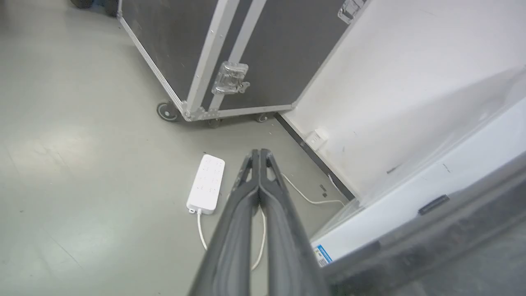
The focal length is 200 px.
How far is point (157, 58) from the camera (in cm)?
80.0
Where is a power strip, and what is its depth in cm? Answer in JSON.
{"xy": [201, 202], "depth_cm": 66.8}
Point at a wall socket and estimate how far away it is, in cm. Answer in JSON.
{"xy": [317, 139], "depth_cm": 116.3}
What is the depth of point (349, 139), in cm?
105.0
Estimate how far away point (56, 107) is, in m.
0.692
